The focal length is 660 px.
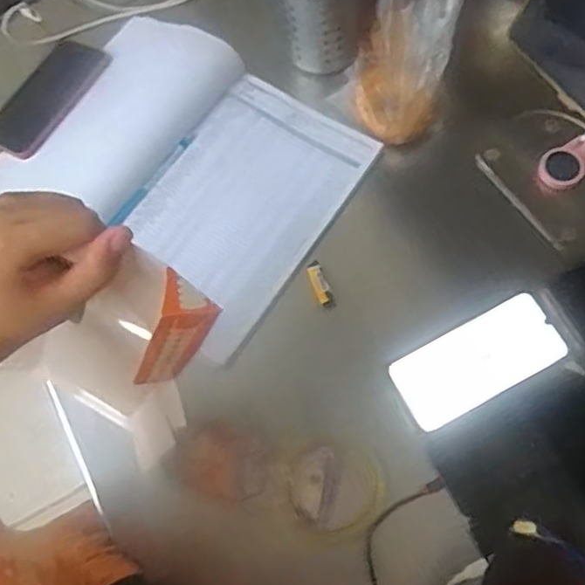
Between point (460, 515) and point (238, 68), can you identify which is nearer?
point (460, 515)

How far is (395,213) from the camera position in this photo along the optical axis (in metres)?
0.694

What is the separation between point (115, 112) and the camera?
0.752 metres

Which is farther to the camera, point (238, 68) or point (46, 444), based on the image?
point (238, 68)

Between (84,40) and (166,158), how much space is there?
0.219 metres

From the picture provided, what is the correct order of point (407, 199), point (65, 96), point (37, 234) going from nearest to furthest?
point (37, 234) → point (407, 199) → point (65, 96)

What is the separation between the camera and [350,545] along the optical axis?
602 mm

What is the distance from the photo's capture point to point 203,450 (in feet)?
2.038

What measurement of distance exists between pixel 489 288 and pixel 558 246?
0.292 ft

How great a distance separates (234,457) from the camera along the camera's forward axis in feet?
2.030

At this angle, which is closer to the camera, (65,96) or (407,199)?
(407,199)

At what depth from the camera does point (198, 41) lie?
766mm

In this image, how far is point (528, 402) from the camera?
2.003ft

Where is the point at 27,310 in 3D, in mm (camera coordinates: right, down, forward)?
(-148, 10, 375)

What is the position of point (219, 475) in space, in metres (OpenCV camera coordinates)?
(-0.067, 0.168, 0.613)

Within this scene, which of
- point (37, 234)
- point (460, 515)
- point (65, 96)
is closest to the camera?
point (37, 234)

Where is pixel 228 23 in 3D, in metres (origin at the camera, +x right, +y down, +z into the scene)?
(-0.087, -0.366, 0.895)

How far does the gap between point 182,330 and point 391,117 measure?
0.398 meters

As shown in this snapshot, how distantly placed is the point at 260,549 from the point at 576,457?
0.984 ft

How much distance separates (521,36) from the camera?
26.61 inches

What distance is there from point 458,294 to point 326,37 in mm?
315

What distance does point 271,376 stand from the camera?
25.43 inches

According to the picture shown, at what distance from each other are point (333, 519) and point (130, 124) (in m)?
0.472
